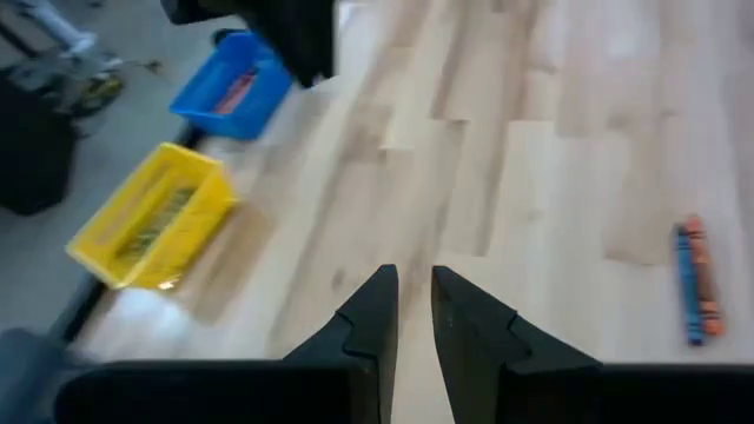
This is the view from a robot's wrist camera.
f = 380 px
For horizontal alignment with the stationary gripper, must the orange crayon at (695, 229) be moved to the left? Yes.
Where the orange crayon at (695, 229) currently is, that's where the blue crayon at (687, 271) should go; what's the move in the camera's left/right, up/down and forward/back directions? 0.7 inches to the right, 1.2 inches up and 0.5 inches forward.
